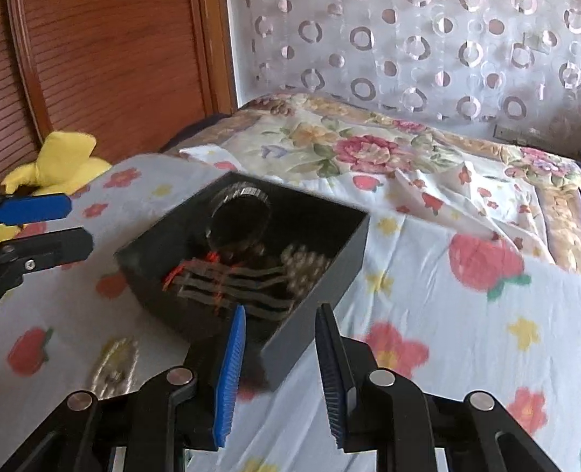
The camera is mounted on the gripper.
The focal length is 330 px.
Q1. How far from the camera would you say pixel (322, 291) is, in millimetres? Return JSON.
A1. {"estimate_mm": 189}

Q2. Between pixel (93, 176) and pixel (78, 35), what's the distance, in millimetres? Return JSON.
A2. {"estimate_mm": 447}

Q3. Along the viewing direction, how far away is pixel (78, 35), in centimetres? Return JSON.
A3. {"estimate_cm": 65.3}

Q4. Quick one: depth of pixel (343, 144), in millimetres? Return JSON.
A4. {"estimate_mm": 1055}

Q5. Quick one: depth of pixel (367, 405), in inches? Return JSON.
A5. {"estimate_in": 2.7}

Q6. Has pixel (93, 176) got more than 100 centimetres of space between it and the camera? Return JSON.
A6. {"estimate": false}

